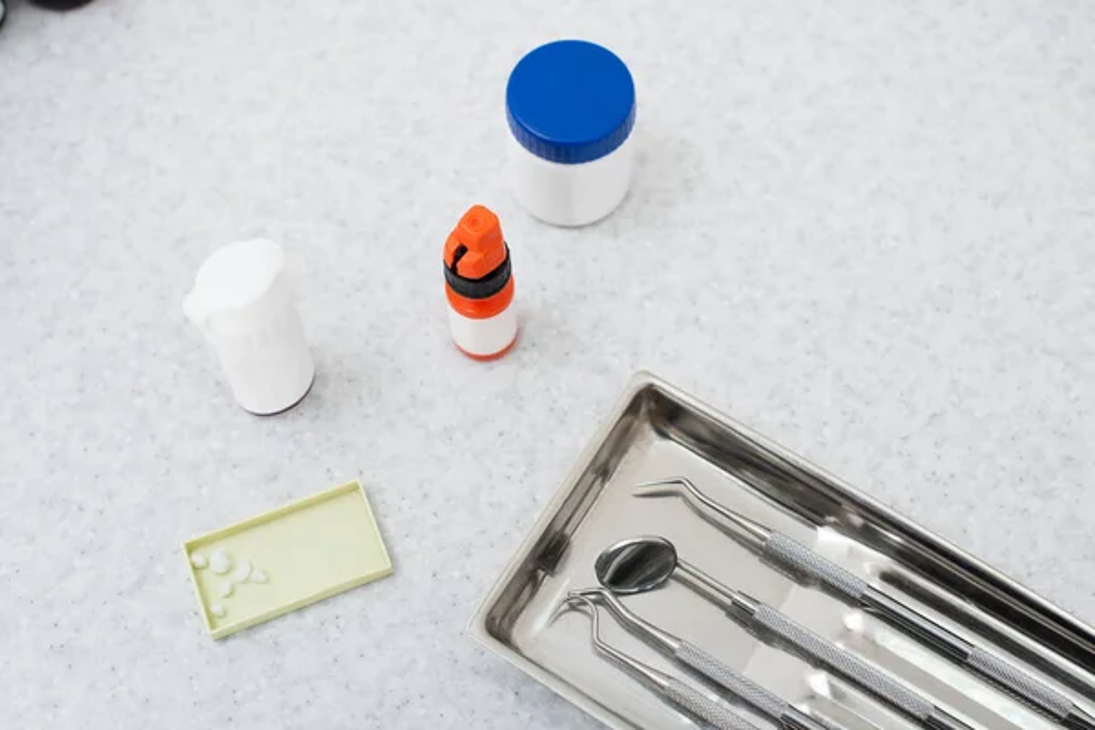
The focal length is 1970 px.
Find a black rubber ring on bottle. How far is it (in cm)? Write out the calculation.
Pixel: (482, 283)
Opposite edges: (449, 285), (510, 272)
Span in pixels = √((510 - 449)² + (285 - 272)²) = 62 px
Real span ≈ 1.9 cm
Depth = focal length × real span / span in pixels = 1970 × 1.9 / 62 = 60.4 cm
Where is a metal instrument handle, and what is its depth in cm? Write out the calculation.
Pixel: (917, 625)
Opposite edges: (767, 541), (1070, 712)
Span in pixels = √((1070 - 767)² + (712 - 541)²) = 348 px
Real span ≈ 10.3 cm
Depth = focal length × real span / span in pixels = 1970 × 10.3 / 348 = 58.3 cm
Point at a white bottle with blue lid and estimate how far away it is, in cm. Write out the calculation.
Pixel: (570, 132)
Opposite edges: (570, 41), (572, 225)
Span in pixels = √((572 - 570)² + (225 - 41)²) = 184 px
Real span ≈ 5.9 cm
Depth = focal length × real span / span in pixels = 1970 × 5.9 / 184 = 63.2 cm
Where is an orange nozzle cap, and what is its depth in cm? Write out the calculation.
Pixel: (475, 243)
Opposite edges: (466, 278), (486, 208)
Span in pixels = √((486 - 466)² + (278 - 208)²) = 73 px
Real span ≈ 2.2 cm
Depth = focal length × real span / span in pixels = 1970 × 2.2 / 73 = 59.4 cm
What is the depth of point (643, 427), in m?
0.62
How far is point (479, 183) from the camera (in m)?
0.68
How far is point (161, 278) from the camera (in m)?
0.66
